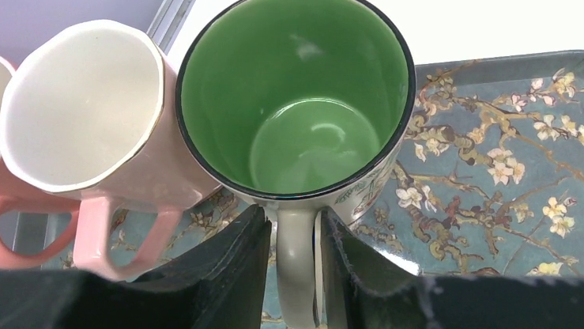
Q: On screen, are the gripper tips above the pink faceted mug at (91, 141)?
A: No.
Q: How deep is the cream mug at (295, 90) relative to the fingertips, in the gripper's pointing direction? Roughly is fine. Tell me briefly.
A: 8 centimeters more.
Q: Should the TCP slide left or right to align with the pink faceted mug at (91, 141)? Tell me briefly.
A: Hmm, left.
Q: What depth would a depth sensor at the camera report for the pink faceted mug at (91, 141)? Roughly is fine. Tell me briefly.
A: It's roughly 19 centimeters from the lens.
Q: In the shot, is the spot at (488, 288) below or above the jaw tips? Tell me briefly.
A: The spot at (488, 288) appears below the jaw tips in the shot.
